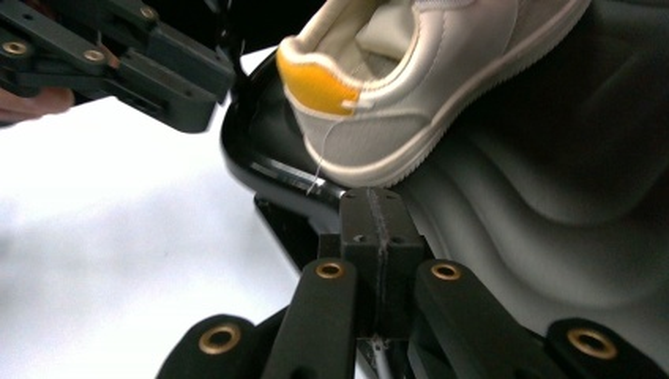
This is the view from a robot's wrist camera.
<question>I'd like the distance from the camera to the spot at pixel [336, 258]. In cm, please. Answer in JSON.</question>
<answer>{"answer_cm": 7.4}</answer>
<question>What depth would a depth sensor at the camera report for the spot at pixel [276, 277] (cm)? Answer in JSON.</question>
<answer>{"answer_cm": 25.8}</answer>
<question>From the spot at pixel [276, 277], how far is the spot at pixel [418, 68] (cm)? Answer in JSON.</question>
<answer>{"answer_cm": 19.0}</answer>
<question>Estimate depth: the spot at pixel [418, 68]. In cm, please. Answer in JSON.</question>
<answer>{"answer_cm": 11.8}</answer>
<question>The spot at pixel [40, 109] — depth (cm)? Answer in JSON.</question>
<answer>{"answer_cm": 16.2}</answer>
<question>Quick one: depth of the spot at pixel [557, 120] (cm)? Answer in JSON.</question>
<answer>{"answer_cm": 14.7}</answer>
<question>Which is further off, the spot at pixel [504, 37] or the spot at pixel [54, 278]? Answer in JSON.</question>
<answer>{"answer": "spot at pixel [54, 278]"}</answer>
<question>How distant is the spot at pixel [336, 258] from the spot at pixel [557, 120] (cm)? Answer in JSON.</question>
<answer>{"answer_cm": 12.8}</answer>
